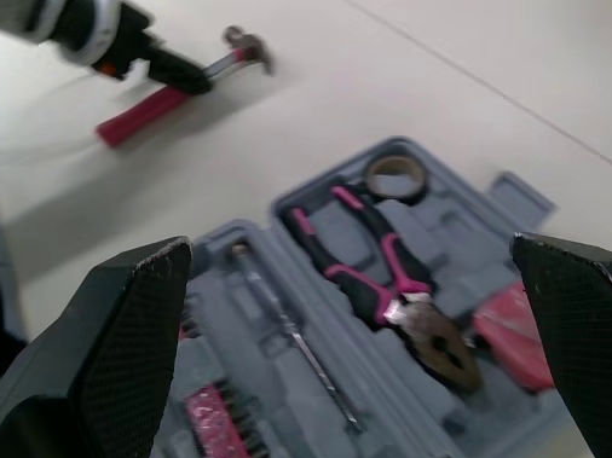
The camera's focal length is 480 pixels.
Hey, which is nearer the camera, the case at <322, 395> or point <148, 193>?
The case at <322, 395>.
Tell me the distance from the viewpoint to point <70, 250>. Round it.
33 cm.
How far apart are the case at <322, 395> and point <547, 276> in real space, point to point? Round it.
17 cm.
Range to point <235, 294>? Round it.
29 cm.
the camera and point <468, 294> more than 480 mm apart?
No.
